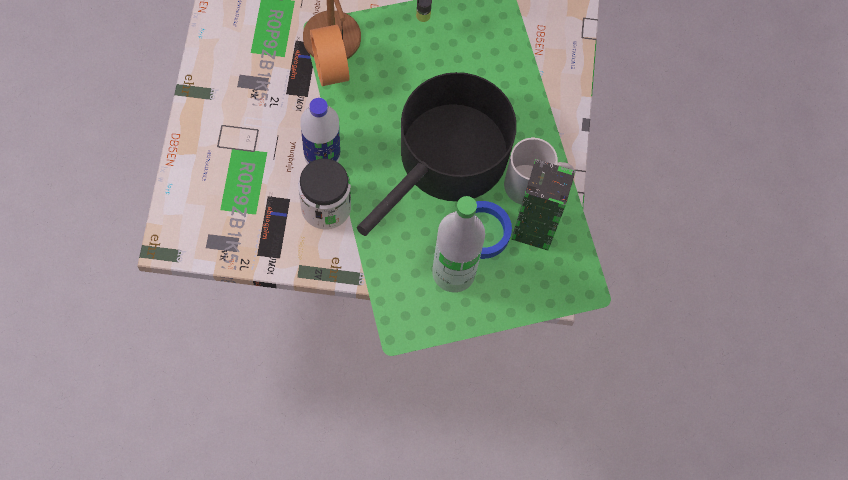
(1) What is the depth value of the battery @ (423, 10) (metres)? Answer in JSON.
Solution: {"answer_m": 2.21}
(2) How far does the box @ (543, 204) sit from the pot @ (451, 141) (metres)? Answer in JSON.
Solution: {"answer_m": 0.30}
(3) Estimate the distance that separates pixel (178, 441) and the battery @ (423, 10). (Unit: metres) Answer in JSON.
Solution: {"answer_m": 1.11}
